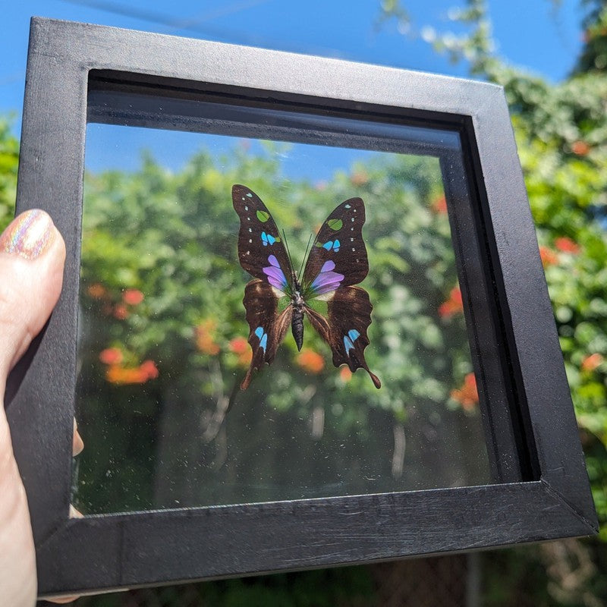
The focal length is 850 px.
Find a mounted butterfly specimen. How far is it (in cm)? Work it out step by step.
Location: (314, 282)
Opposite edges: (243, 185), (376, 387)
Span in the image = sqrt((376 - 243)^2 + (387 - 185)^2) = 242 px
Real span: about 7.6 cm
Distance = focal length * real span / span in the image = 850 * 7.6 / 242 = 26.7 cm
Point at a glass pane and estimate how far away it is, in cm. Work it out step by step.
Location: (204, 329)
Opposite edges: (83, 256), (480, 420)
Span in the image = sqrt((480 - 83)^2 + (420 - 256)^2) = 430 px
Real span: about 13.2 cm
Distance = focal length * real span / span in the image = 850 * 13.2 / 430 = 26.1 cm
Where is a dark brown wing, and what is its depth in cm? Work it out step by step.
Location: (263, 324)
Opposite edges: (245, 389), (265, 282)
Span in the image = sqrt((265 - 245)^2 + (389 - 282)^2) = 109 px
Real span: about 3.4 cm
Distance = focal length * real span / span in the image = 850 * 3.4 / 109 = 26.5 cm
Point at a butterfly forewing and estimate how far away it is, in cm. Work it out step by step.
Location: (260, 241)
Opposite edges: (238, 185), (283, 292)
Span in the image = sqrt((283 - 238)^2 + (292 - 185)^2) = 116 px
Real span: about 3.6 cm
Distance = focal length * real span / span in the image = 850 * 3.6 / 116 = 26.4 cm
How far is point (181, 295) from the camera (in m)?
0.260
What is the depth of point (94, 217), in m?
0.254
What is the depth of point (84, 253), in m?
0.251
